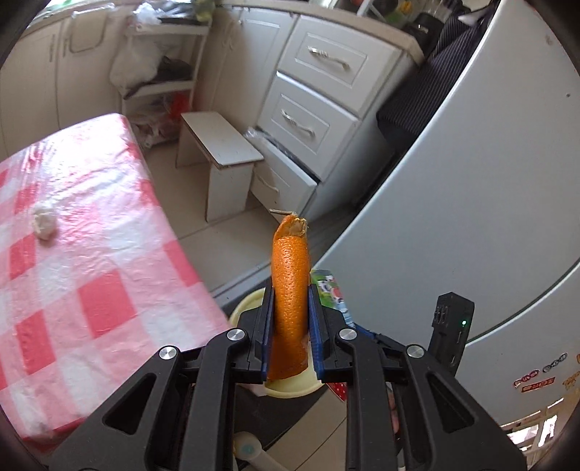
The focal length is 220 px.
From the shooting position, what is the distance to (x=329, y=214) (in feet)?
3.477

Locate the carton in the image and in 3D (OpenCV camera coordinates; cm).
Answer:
[332, 294], at (5.2, 6.9, 25.4)

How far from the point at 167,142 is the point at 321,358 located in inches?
46.79

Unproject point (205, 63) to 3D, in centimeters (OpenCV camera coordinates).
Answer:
(-38.2, -79.5, 75.3)

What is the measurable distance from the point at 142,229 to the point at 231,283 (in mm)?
481

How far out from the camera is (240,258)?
0.733m

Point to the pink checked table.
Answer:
[91,236]

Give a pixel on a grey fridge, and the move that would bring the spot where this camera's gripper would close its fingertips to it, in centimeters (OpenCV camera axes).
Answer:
(471,181), offset (29.1, -12.0, 12.7)

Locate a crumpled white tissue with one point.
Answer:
(44,221)

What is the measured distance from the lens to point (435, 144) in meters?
0.278

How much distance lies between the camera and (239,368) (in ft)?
0.210

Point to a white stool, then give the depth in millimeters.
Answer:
[221,149], 641 millimeters

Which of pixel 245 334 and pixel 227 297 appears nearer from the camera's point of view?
pixel 245 334

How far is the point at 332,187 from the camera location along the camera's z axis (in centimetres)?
72.2

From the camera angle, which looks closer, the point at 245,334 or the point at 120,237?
the point at 245,334

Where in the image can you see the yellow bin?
(247, 303)

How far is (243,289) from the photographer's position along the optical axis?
67.1cm

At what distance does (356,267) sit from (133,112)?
119.0 centimetres

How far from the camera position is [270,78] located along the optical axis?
59.4 cm

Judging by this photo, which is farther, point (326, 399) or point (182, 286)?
point (326, 399)

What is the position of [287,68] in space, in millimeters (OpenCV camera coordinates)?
(-3, -505, 539)

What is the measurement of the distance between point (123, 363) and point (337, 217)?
1.041m

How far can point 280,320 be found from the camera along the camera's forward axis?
0.105 metres
